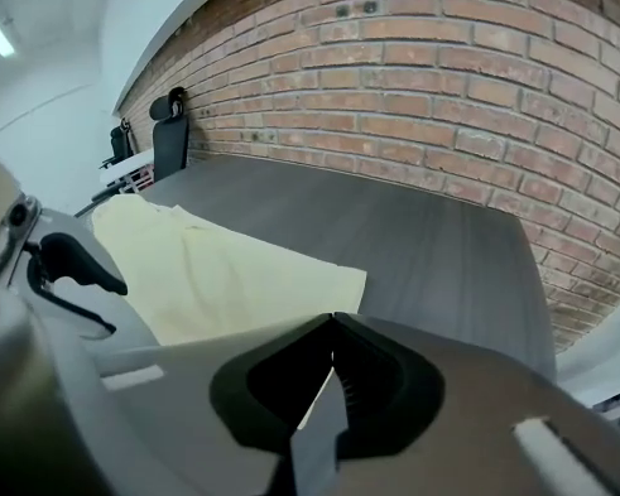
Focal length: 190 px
Looking at this photo, is pixel (262, 232) or the table at pixel (438, 244) farther from where the picture was taken? Answer in a sentence.
Pixel (262, 232) is further.

Okay, pixel (303, 81) versus pixel (232, 250): which one's closer to the camera? Answer in a sentence.
Pixel (232, 250) is the nearer one.

Can you measure the pants at pixel (212, 274) to pixel (303, 81)? Answer in mm. Tell me briefly.
Looks like 539 mm.

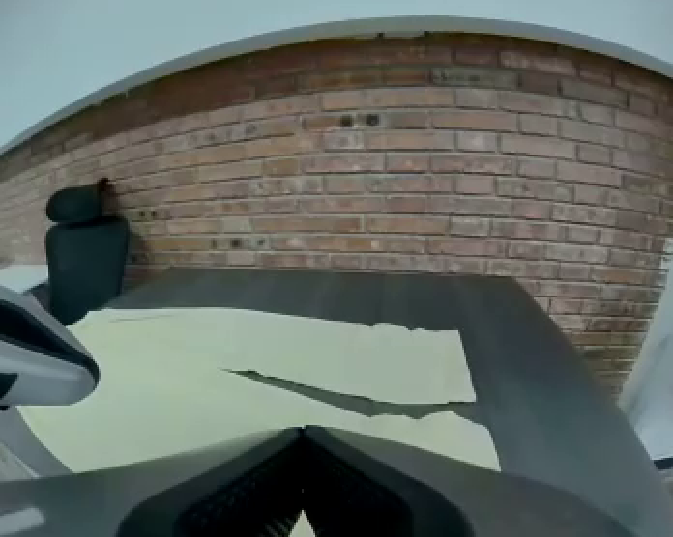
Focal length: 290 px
Looking at this photo, is pixel (221, 451) or the pant legs at pixel (269, 360) farther from where the picture was taken? Answer in a sentence.
The pant legs at pixel (269, 360) are further.

Okay, pixel (345, 410) versus pixel (117, 228): which one's closer to the camera? Answer in a sentence.
Pixel (345, 410) is the nearer one.

Can you measure pixel (285, 271) to the pant legs at pixel (269, 360)? Answer in mm. Tell me briefly.
Looks like 458 mm.

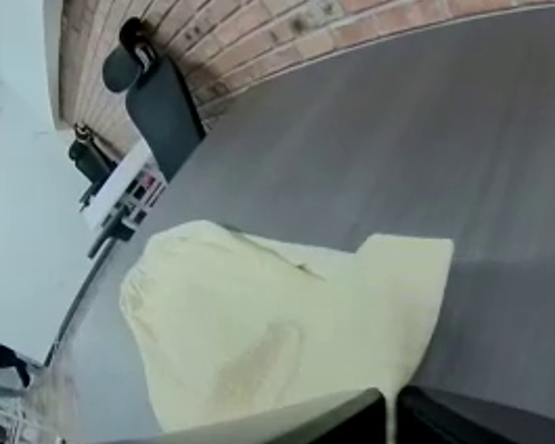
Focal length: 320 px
Looking at this photo, is pixel (470, 275) or pixel (461, 139) farther from where the picture was taken? Answer in a sentence.
Pixel (461, 139) is further.

Okay, pixel (551, 220) versus the pants at pixel (277, 323): which one's closer to the camera? Answer in a sentence.
Pixel (551, 220) is the nearer one.

Can you measure the pants at pixel (277, 323) to pixel (470, 275)? Answer in mm. Tell me briefly.
Looks like 172 mm.

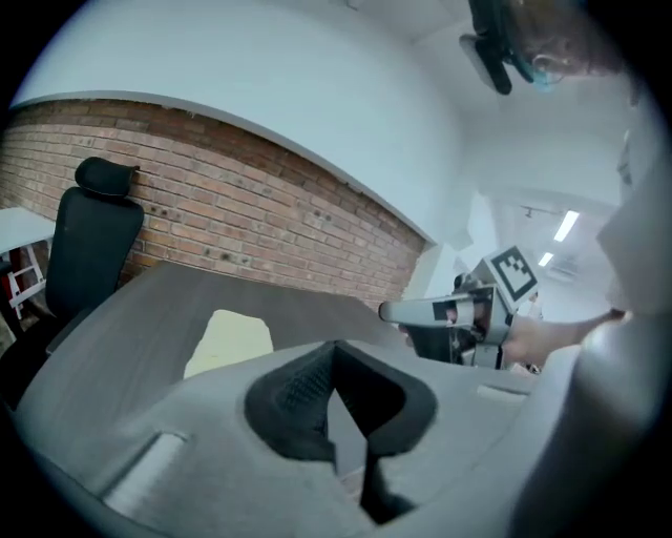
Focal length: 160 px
Looking at this photo, is pixel (446, 183) or pixel (228, 201) farther from where the picture was taken? Answer in a sentence.
Pixel (446, 183) is further.

Okay, pixel (247, 154) versus pixel (364, 299): which one's closer to the camera? Answer in a sentence.
Pixel (247, 154) is the nearer one.

Can you measure pixel (369, 321) to pixel (247, 154)? Answer in mm. Tell me briefly.
Looks like 1028 mm.

